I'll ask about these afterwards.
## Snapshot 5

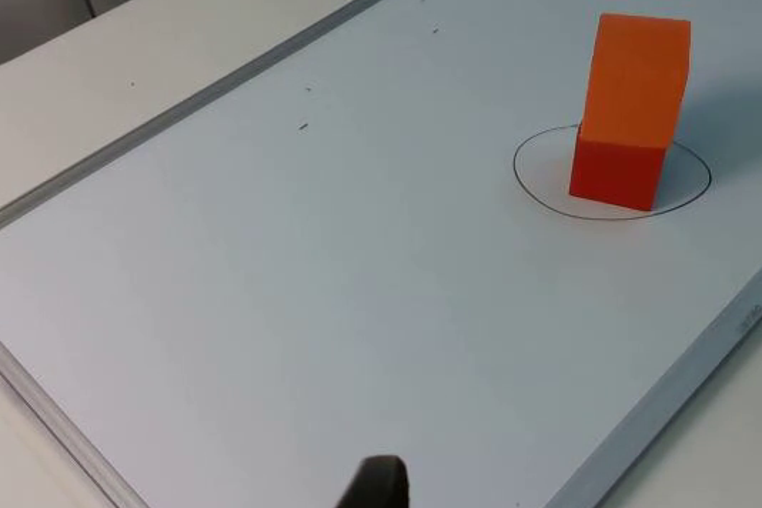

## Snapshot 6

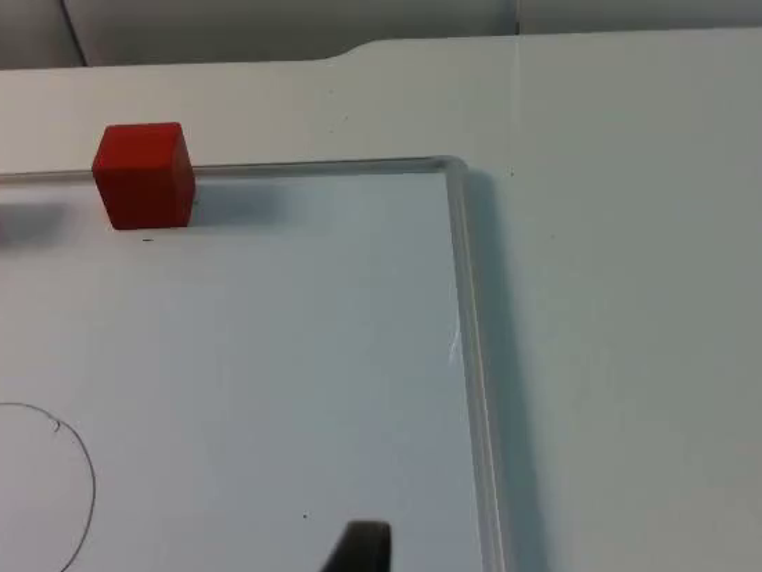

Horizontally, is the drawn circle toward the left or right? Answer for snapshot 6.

Left.

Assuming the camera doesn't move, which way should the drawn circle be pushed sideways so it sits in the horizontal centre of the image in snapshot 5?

Left.

